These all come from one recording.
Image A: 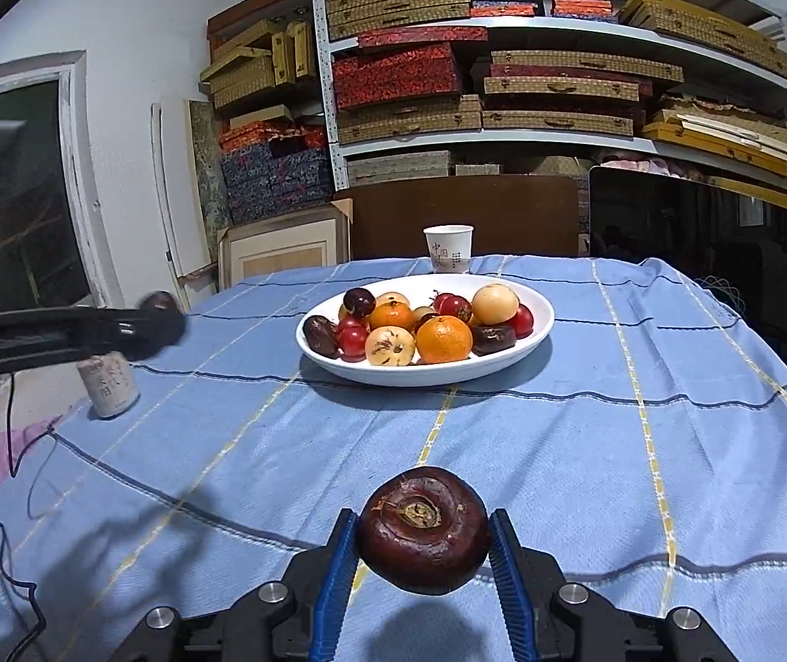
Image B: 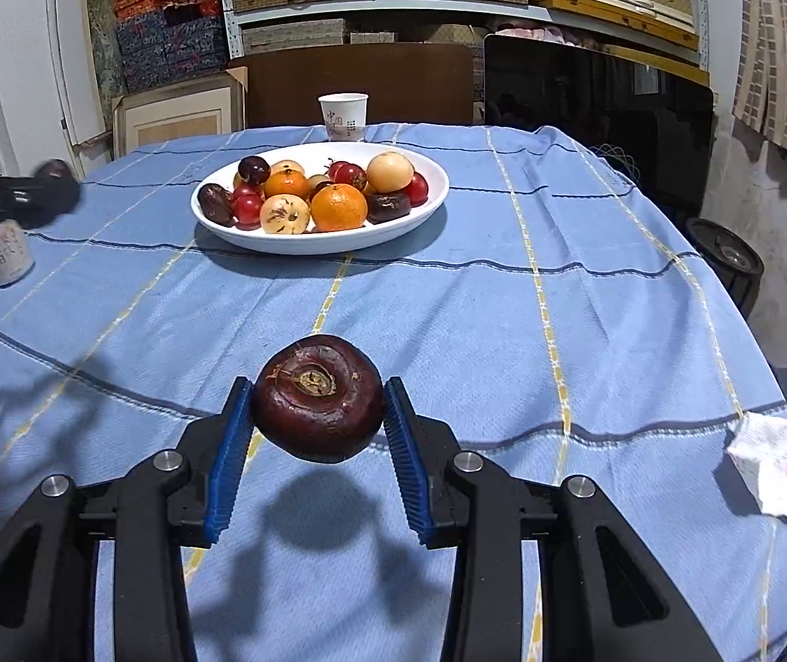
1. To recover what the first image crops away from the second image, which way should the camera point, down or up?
down
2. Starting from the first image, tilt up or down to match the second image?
down
